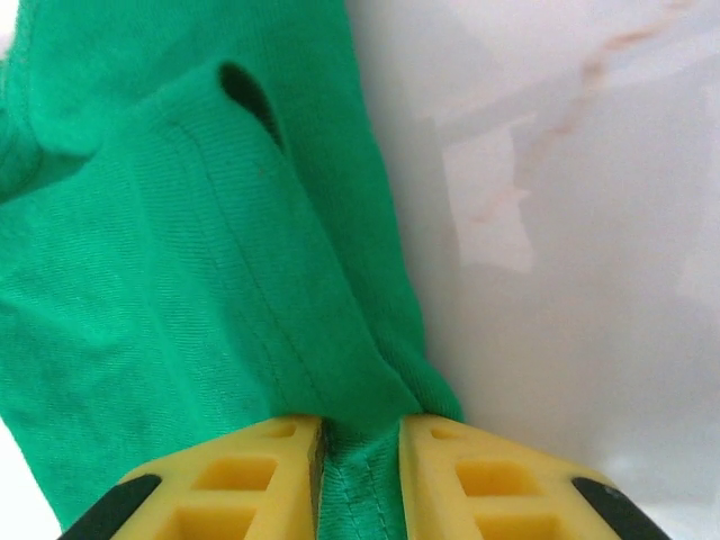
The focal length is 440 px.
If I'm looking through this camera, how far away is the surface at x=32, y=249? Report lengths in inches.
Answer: About 5.2 inches
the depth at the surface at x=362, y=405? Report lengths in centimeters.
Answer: About 8.4 centimeters
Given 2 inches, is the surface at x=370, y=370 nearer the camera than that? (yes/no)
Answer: No
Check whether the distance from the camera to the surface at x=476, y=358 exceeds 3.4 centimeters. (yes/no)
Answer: Yes
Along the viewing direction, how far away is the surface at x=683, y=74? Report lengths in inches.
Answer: About 2.5 inches
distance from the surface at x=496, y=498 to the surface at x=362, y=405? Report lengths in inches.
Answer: About 1.2 inches
